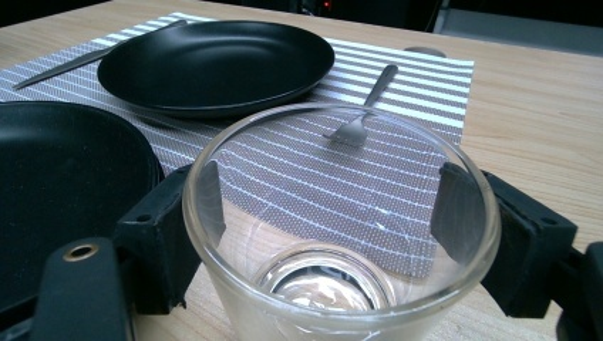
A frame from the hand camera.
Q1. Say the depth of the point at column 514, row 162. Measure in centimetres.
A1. 21.3 centimeters.

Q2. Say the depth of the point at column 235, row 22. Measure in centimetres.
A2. 36.3 centimeters.

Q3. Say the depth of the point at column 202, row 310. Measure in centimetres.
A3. 13.5 centimeters.

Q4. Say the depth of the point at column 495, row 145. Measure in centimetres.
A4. 22.7 centimeters.

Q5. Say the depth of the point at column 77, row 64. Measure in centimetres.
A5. 33.0 centimeters.

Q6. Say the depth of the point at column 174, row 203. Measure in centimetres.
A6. 7.4 centimeters.

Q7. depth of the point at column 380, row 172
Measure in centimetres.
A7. 11.4 centimeters.

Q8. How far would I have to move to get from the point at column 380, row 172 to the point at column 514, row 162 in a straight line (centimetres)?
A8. 15.5 centimeters.

